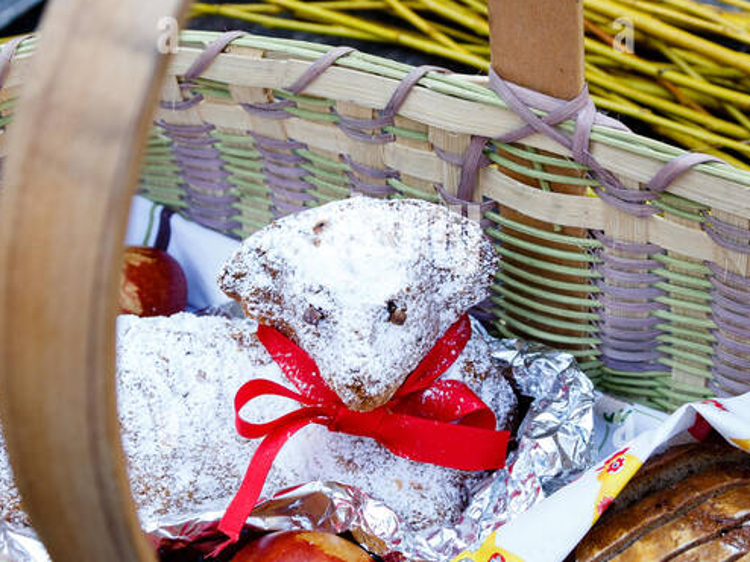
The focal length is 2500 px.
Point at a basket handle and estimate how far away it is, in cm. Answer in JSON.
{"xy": [128, 79], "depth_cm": 62.3}
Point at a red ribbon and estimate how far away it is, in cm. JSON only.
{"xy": [393, 426], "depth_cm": 86.9}
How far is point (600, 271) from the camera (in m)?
0.90
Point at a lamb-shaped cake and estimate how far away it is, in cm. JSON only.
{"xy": [205, 360], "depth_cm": 89.0}
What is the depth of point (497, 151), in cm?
90.7
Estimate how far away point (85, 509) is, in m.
0.65
